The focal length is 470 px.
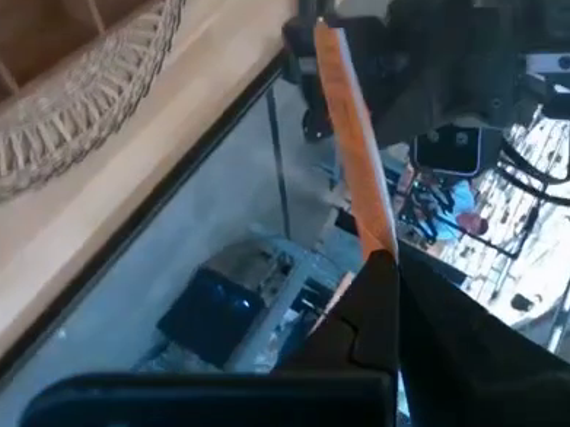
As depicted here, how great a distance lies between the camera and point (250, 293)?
331.3 cm

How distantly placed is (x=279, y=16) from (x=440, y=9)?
0.502 metres

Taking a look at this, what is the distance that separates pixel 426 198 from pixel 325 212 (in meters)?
1.054

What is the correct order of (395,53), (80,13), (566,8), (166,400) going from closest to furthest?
(166,400) → (566,8) → (395,53) → (80,13)

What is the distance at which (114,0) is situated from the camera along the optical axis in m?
0.384

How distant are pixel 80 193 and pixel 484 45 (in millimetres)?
448

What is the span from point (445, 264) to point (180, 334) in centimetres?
228.8

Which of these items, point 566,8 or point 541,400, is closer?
point 541,400

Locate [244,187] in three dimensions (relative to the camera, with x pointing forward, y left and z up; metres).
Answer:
(3.119, 0.254, 0.172)

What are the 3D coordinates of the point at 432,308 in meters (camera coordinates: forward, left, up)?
(0.072, -0.023, -0.015)

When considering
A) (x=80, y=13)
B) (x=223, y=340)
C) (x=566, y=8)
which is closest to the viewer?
(x=566, y=8)

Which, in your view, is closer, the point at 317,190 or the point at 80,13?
the point at 80,13

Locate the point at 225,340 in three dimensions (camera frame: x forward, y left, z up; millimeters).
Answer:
(3121, 371, -811)

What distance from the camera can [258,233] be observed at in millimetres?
3780

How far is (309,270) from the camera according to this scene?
12.174 ft

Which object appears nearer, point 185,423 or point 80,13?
point 185,423

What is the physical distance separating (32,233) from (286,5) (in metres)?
0.458

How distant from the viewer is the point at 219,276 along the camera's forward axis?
337.5cm

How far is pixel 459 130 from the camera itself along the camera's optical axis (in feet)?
0.905

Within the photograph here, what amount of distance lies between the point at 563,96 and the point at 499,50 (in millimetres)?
41

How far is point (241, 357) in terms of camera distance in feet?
10.145

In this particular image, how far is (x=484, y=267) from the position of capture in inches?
156.08

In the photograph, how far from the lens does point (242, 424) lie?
36mm
